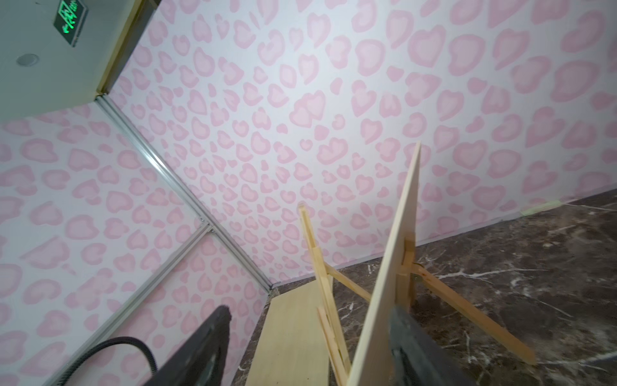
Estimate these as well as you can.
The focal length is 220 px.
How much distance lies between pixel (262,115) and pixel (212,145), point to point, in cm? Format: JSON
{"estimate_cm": 22.5}
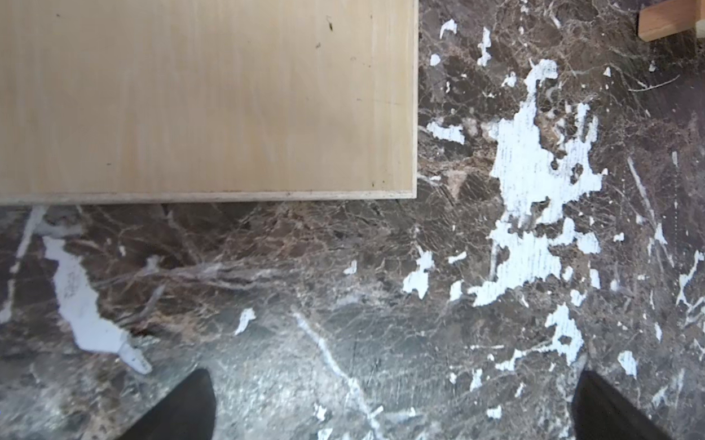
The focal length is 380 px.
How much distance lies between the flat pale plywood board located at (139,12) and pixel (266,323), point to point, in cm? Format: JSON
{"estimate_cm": 11.7}
